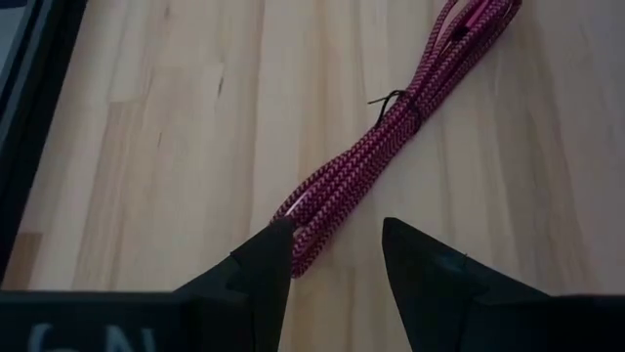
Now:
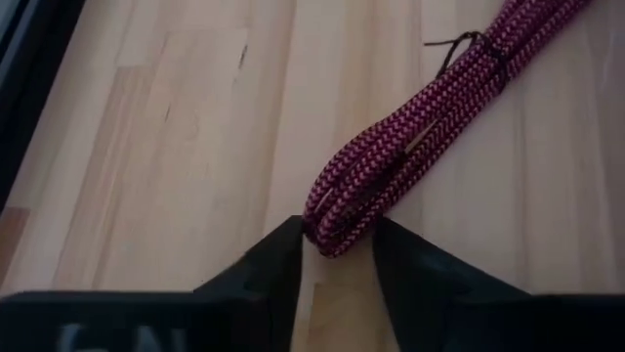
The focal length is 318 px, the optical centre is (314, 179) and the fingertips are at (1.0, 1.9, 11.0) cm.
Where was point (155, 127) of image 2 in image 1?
[150, 152]
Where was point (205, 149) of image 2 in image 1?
[195, 166]
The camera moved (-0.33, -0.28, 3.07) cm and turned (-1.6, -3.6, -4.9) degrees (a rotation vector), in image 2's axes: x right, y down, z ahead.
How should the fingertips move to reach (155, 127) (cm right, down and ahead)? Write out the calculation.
Match in image 1: (150, 152)
Lens distortion: small
Corrected for the turn = (150, 152) rotated by (1.6, 3.6, 4.9) degrees = (177, 131)
Disparity in x = 177 - 155 = 22 px
Pixels from centre = 177 - 314 = -137 px
Depth = (focal length * move right - pixels from centre * move ahead) / disparity = (318 * (-0.33) - (-137) * 3.07) / 22 = (-104.94 - (-420.59)) / 22 = 315.65 / 22 = 14.3 cm
Right of the camera = (x - centre x) * depth / focal length = (155 - 314) * 14.3 / 318 = -7.2 cm
Down from the camera = (y - centre y) * depth / focal length = (127 - 179) * 14.3 / 318 = -2.3 cm
From the fingertips = (right, down, depth) - fingertips = (-7.2, -2.3, 14.3) - (1.0, 1.9, 11.0) = (-8.2, -4.2, 3.3) cm
Between the fingers? no
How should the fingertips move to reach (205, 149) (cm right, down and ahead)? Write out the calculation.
Match in image 1: (195, 166)
Lens distortion: small
Corrected for the turn = (195, 166) rotated by (1.6, 3.6, 4.9) degrees = (219, 148)
Disparity in x = 219 - 205 = 14 px
Pixels from centre = 219 - 314 = -95 px
Depth = (focal length * move right - pixels from centre * move ahead) / disparity = (318 * (-0.33) - (-95) * 3.07) / 14 = (-104.94 - (-291.65)) / 14 = 186.71 / 14 = 13.3 cm
Right of the camera = (x - centre x) * depth / focal length = (205 - 314) * 13.3 / 318 = -4.6 cm
Down from the camera = (y - centre y) * depth / focal length = (149 - 179) * 13.3 / 318 = -1.3 cm
From the fingertips = (right, down, depth) - fingertips = (-4.6, -1.3, 13.3) - (1.0, 1.9, 11.0) = (-5.6, -3.2, 2.3) cm
Between the fingers? no
